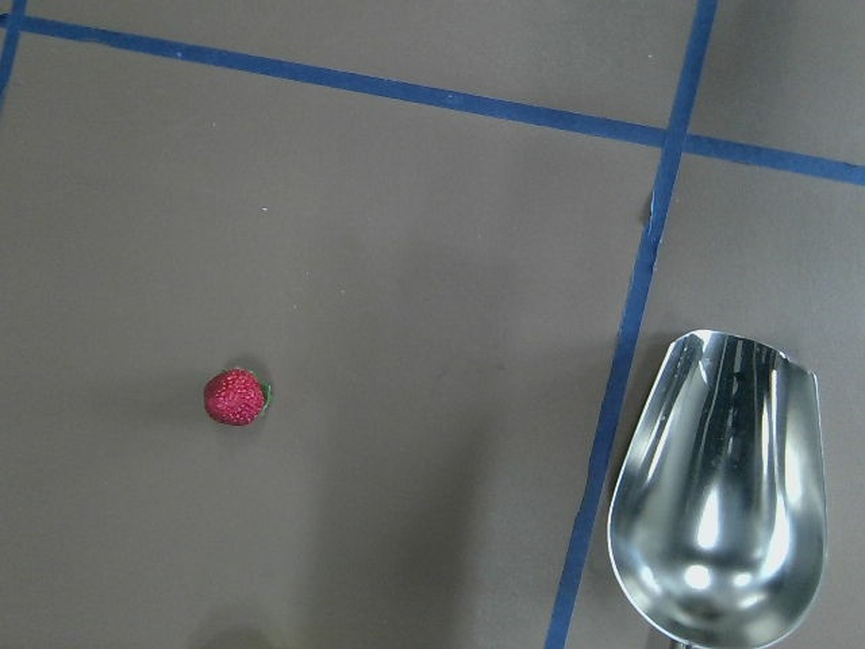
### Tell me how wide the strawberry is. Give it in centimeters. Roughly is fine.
4 cm

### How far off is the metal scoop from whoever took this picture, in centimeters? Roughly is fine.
31 cm

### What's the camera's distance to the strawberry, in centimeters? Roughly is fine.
34 cm

